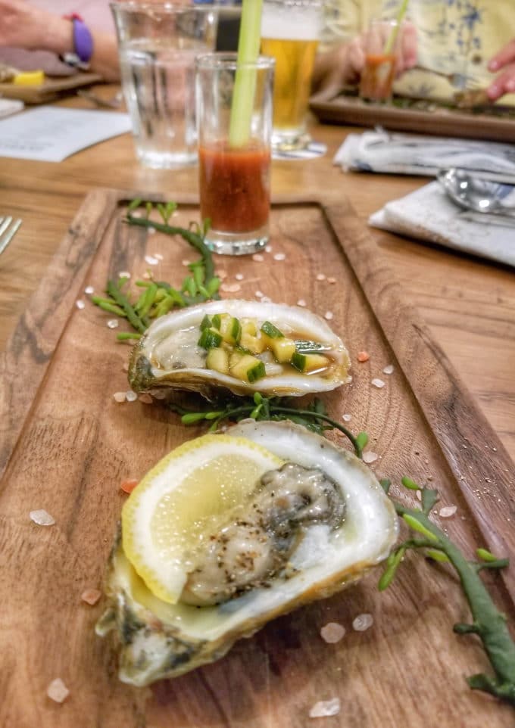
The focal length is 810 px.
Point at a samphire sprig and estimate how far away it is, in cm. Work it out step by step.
Position in the image: (269, 412)
Opposite edges: (170, 404), (366, 433)
Size in pixels = √((366 - 170)² + (433 - 404)²) = 198 px
Real size ≈ 6.8 cm
Depth = focal length · real size / size in pixels = 810 · 6.8 / 198 = 27.8 cm
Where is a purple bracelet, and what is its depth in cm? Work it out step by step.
Position in the image: (82, 41)
Opposite edges: (77, 18), (86, 63)
Size in pixels = √((86 - 77)² + (63 - 18)²) = 46 px
Real size ≈ 4.2 cm
Depth = focal length · real size / size in pixels = 810 · 4.2 / 46 = 74.0 cm
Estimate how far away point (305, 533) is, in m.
0.242
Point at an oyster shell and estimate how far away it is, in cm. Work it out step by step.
Position in the image: (279, 586)
Opposite edges: (120, 663), (374, 477)
Size in pixels = √((374 - 120)² + (663 - 477)²) = 315 px
Real size ≈ 8.8 cm
Depth = focal length · real size / size in pixels = 810 · 8.8 / 315 = 22.6 cm
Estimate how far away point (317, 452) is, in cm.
25.6
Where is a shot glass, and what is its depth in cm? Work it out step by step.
Position in the image: (234, 150)
Opposite edges: (232, 53), (237, 254)
Size in pixels = √((237 - 232)² + (254 - 53)²) = 201 px
Real size ≈ 9.6 cm
Depth = focal length · real size / size in pixels = 810 · 9.6 / 201 = 38.7 cm
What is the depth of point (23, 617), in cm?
22.6
